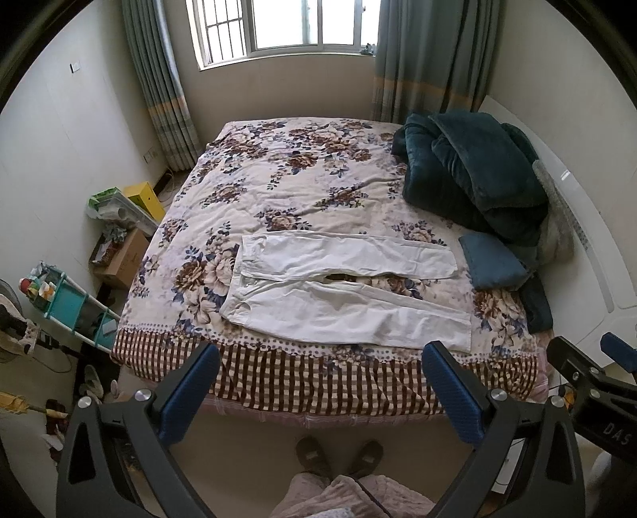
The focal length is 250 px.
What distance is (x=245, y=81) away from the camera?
155.9cm

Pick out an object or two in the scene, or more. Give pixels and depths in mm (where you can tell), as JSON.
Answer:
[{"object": "teal rack", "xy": [68, 307]}, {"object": "folded blue cloth", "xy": [491, 261], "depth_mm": 906}]

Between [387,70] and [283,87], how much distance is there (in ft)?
2.88

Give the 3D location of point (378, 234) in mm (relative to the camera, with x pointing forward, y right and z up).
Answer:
(1039, 246, 154)

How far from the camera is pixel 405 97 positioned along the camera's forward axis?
60.95 inches

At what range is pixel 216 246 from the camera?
3.253ft

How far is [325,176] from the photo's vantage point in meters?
1.25

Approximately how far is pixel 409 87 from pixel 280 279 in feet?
5.92

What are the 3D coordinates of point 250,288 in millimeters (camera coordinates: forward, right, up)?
(872, -264, -69)

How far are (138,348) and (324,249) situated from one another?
2.902 ft

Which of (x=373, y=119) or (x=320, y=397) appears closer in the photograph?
(x=320, y=397)

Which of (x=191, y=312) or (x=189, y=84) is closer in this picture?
(x=191, y=312)

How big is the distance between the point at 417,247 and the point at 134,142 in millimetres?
2429

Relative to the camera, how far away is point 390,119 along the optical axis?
1.72 m

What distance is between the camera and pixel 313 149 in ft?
4.56

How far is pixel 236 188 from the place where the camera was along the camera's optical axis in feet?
3.96

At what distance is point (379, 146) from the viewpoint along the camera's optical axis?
4.633ft

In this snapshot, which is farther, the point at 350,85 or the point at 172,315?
the point at 350,85
